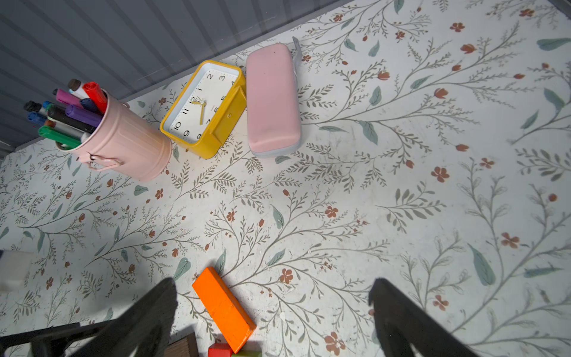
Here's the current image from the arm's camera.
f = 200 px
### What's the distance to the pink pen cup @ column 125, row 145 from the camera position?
The distance between the lens and the pink pen cup @ column 125, row 145 is 0.288 meters.

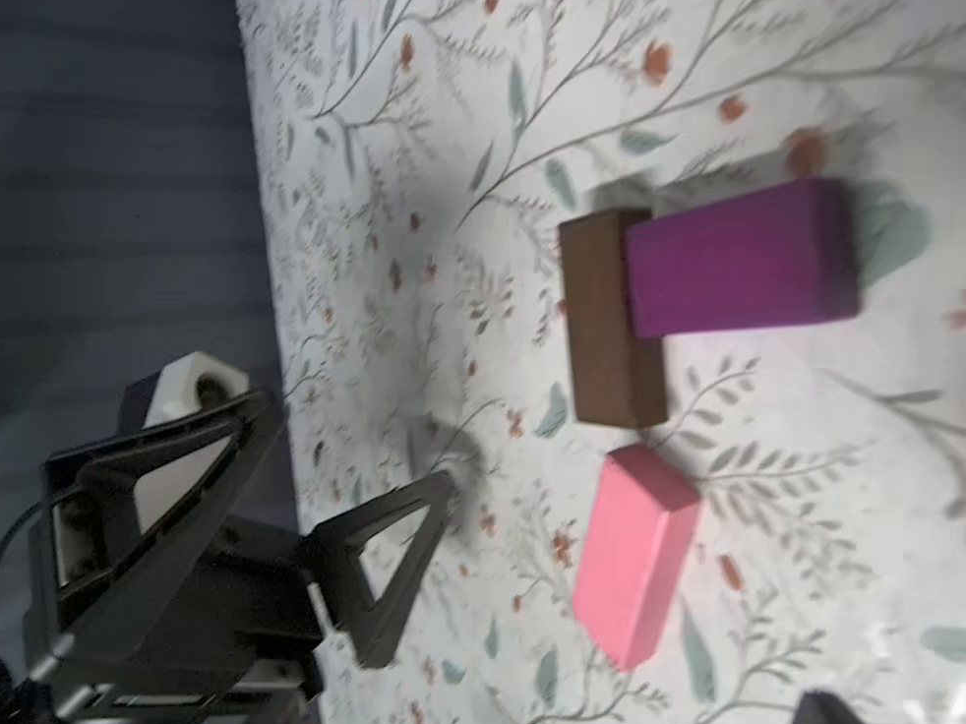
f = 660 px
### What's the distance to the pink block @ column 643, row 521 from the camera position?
The distance between the lens and the pink block @ column 643, row 521 is 0.191 meters.

